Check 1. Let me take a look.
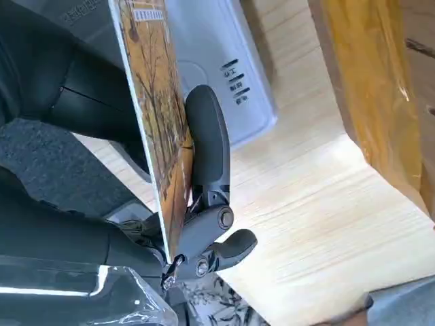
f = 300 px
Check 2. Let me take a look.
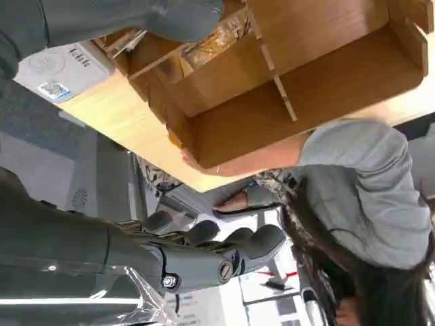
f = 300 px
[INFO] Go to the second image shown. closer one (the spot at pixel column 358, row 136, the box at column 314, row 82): the box at column 314, row 82
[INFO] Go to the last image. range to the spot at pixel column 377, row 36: 25 cm
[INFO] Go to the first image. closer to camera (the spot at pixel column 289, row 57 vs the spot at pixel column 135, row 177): the spot at pixel column 289, row 57
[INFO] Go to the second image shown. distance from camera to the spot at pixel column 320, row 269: 83 cm
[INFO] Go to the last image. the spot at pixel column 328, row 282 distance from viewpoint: 81 cm
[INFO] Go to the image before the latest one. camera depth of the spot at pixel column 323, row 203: 27 cm
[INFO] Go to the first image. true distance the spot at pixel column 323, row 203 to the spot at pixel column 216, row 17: 20 cm
